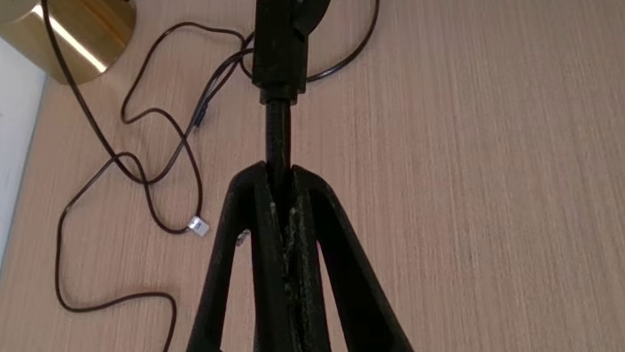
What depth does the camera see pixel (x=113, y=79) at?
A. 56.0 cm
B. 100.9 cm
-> A
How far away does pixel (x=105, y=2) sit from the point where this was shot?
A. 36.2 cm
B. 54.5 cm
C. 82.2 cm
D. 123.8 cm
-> B
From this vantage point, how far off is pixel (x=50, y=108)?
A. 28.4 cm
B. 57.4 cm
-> B
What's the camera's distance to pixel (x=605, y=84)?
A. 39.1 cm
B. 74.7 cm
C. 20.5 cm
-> A
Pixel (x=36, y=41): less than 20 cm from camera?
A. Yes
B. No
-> B
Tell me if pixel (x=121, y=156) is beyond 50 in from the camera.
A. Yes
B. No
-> B
